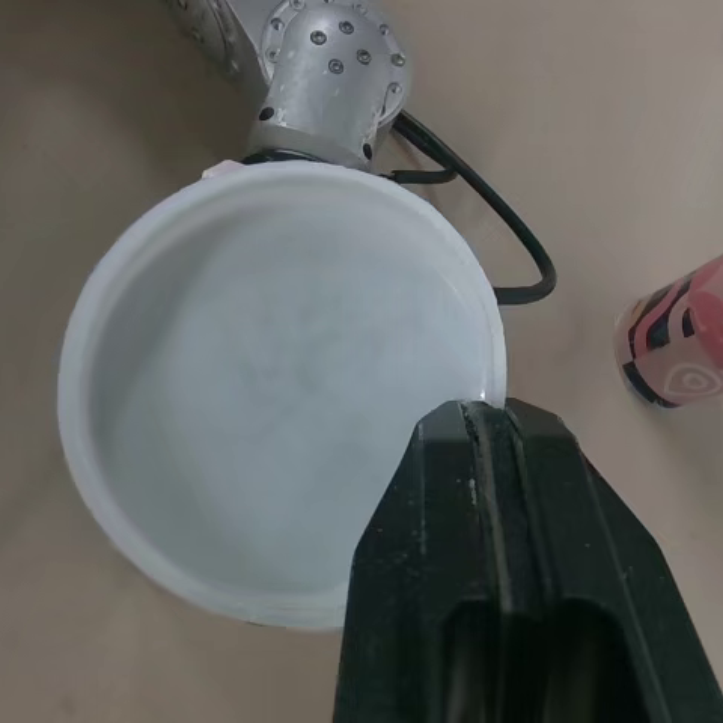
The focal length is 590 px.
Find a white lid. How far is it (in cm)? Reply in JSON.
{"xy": [265, 338], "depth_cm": 10.8}
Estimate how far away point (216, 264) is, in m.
0.100
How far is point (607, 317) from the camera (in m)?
0.331
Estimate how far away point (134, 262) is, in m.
0.088
